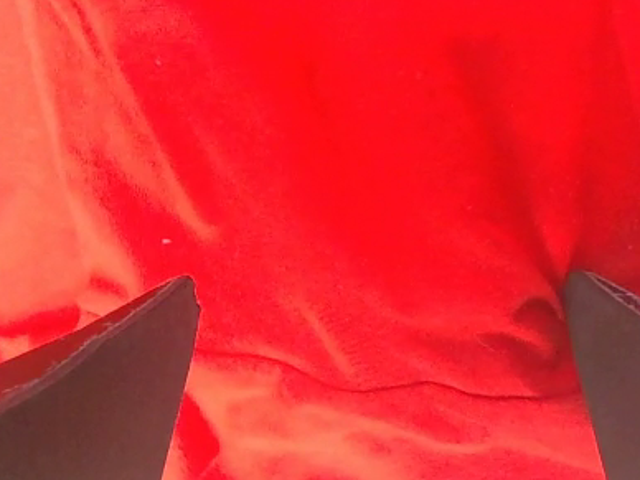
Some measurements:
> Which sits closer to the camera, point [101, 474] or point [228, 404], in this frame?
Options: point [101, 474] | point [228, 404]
point [101, 474]
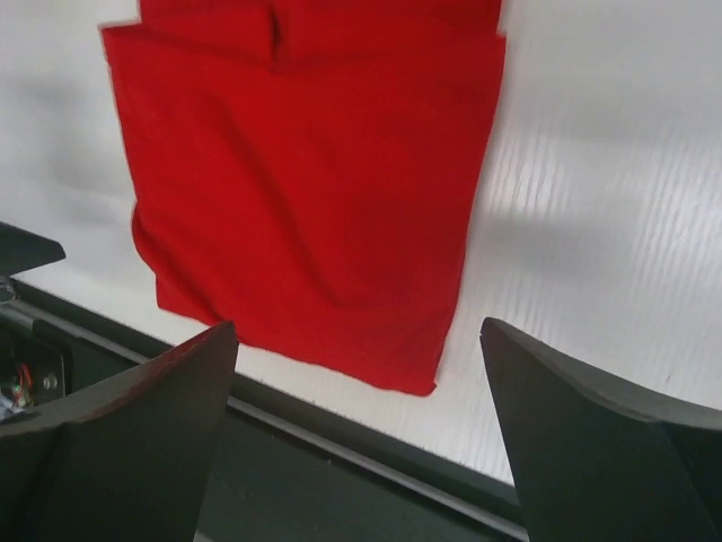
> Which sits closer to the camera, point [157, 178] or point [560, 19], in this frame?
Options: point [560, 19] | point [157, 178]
point [560, 19]
